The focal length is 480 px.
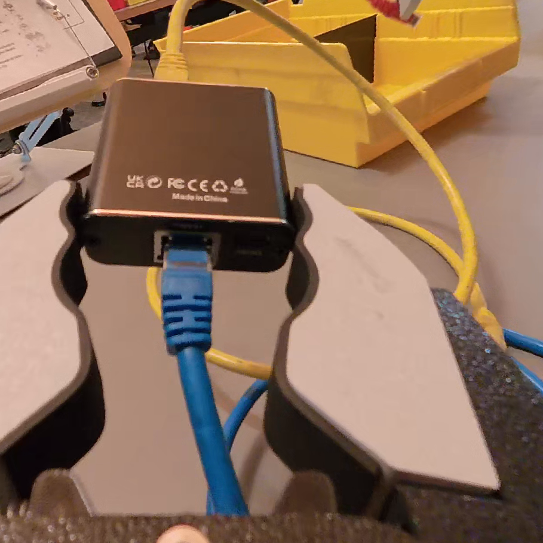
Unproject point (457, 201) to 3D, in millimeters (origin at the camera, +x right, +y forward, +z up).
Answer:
(104, 301, 43)

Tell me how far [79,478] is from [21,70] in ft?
1.155

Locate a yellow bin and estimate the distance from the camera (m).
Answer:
(327, 114), 0.391 m

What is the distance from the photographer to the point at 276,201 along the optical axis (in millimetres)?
122

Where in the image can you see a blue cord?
(187, 312)

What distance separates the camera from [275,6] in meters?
0.607

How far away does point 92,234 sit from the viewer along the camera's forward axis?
4.48 inches

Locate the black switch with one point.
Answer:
[187, 151]

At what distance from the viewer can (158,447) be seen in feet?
0.695

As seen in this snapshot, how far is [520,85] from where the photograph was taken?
0.510 m

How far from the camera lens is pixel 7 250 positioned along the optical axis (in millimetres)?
90

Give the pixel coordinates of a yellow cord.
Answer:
(175, 58)

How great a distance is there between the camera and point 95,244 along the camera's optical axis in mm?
117

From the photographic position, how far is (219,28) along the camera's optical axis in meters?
0.563

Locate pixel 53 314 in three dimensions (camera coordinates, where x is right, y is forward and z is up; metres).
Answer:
(-0.038, 0.078, -0.007)
